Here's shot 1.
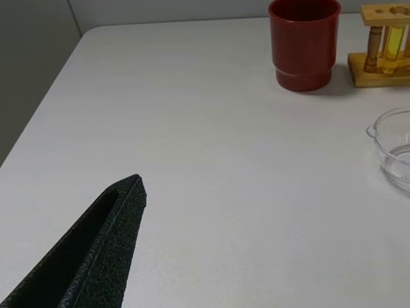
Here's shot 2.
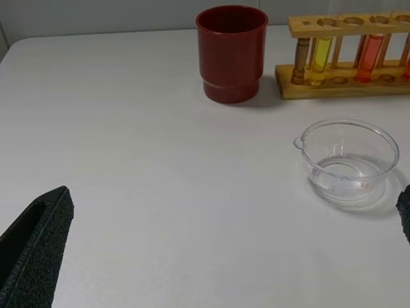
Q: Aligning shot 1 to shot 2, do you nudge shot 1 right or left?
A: left
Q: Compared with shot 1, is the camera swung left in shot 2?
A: no
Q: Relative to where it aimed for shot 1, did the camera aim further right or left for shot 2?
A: right
